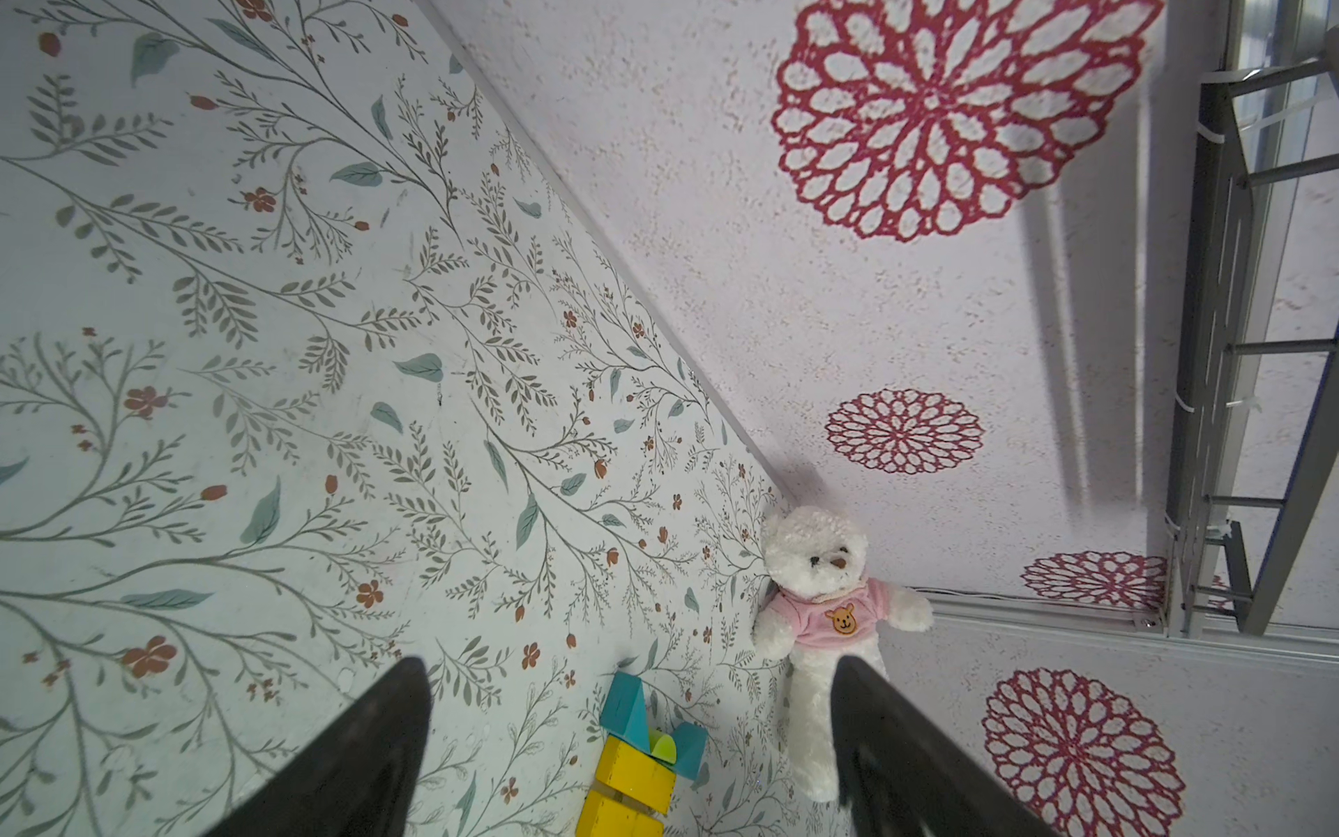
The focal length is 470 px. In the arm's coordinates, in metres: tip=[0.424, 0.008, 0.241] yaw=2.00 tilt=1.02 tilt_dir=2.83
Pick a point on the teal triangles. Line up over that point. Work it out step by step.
Teal triangles: pixel (628, 706)
Going straight down, the gripper lands at: (308, 582)
Offset right in the image: about 0.231 m
Offset up in the image: about -0.111 m
Image right, in the arm's axes = (cos(yaw), sin(yaw)) = (cos(2.00), sin(2.00)) = (-0.416, 0.909)
Image up, in the arm's axes = (-sin(yaw), cos(yaw)) = (-0.909, -0.416)
Move = offset right * image right + offset up * image up = 0.231 * (-0.416, 0.909) + (-0.111) * (-0.909, -0.416) = (0.005, 0.256) m
Goal = tip + move = (0.424, 0.008) + (0.005, 0.256) = (0.429, 0.264) m
Distance to move = sqrt(0.005^2 + 0.256^2) = 0.256 m
Lined up before the move (within 0.02 m)? 0.256 >= 0.02, so no
